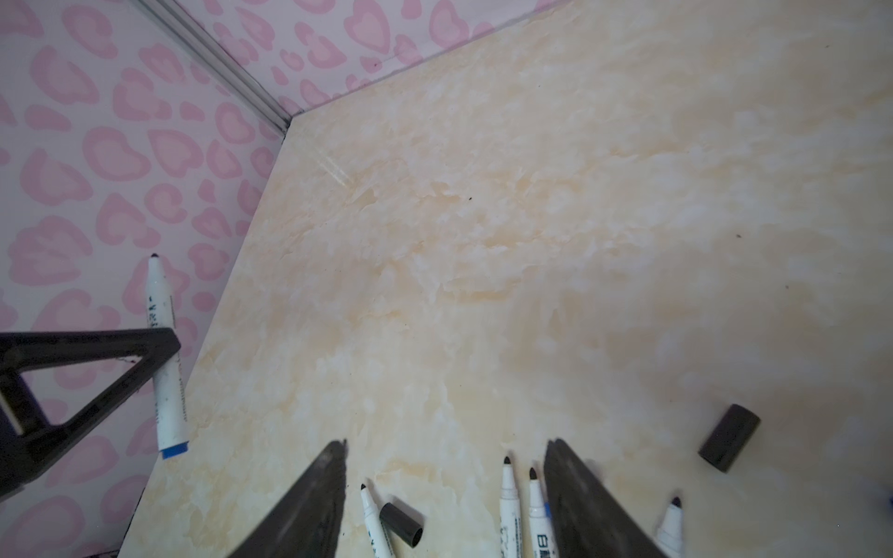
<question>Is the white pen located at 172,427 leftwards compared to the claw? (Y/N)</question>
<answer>Y</answer>
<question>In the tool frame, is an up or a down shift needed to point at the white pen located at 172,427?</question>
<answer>Go down.</answer>
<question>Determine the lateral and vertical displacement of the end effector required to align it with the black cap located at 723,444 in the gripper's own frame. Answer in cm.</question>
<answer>You'd move 15.6 cm right and 6.5 cm down.</answer>
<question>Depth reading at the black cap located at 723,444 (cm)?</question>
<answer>Roughly 17.2 cm.</answer>
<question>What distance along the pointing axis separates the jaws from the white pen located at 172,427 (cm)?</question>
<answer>Looks like 7.1 cm.</answer>
